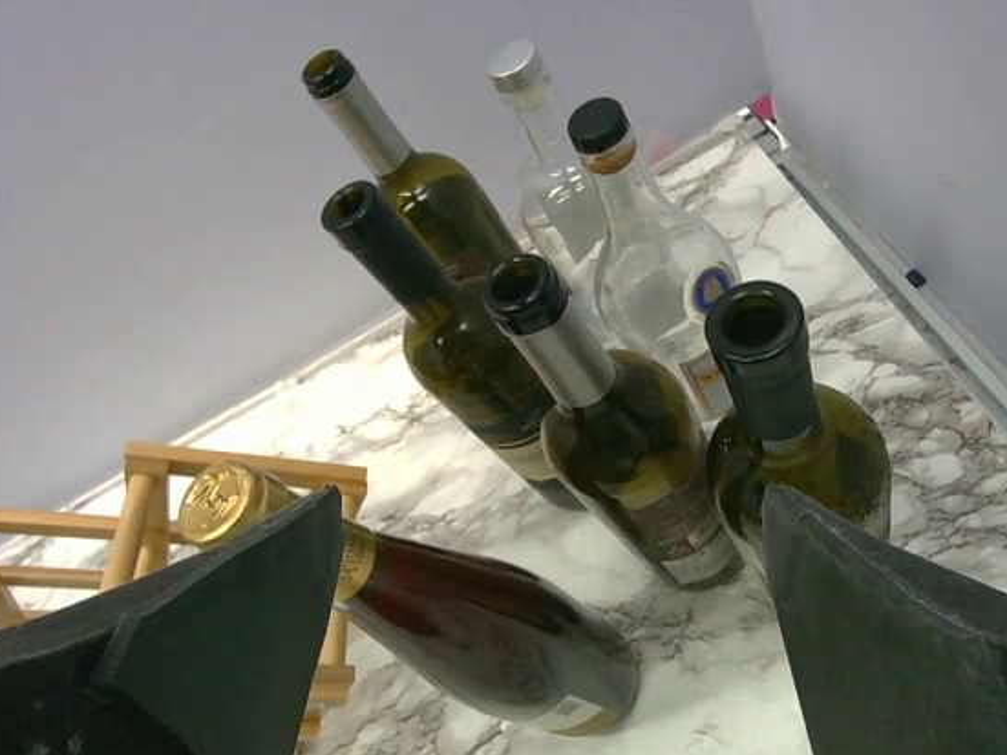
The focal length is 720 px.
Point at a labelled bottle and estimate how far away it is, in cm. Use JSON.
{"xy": [667, 265], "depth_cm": 40.6}
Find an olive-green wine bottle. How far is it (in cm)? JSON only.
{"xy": [465, 362], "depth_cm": 38.1}
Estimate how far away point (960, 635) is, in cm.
7.2
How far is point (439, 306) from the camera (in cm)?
36.4
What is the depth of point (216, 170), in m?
0.559
